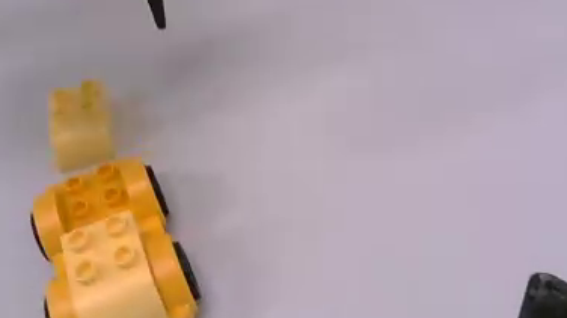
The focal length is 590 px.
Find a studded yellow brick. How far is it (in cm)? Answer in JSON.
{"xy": [80, 118], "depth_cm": 32.9}
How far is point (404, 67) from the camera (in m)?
0.34
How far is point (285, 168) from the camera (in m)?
0.30
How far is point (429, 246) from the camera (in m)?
0.26
